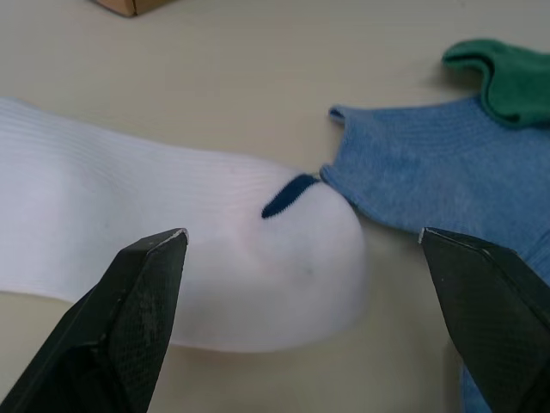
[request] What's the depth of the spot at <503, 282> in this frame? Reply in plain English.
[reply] Somewhere near 64 mm.
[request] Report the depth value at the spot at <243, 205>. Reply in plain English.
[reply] Roughly 124 mm.
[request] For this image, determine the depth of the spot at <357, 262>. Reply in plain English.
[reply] I'd say 109 mm.
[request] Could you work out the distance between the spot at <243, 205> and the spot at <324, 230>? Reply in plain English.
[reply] Looks like 31 mm.
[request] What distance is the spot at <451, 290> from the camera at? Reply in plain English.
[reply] Maybe 83 mm.
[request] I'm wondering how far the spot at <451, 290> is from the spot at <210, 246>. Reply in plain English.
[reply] 73 mm or so.
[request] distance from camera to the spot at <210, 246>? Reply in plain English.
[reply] About 114 mm from the camera.
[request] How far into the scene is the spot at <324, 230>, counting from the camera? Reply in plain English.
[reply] It's roughly 113 mm from the lens.
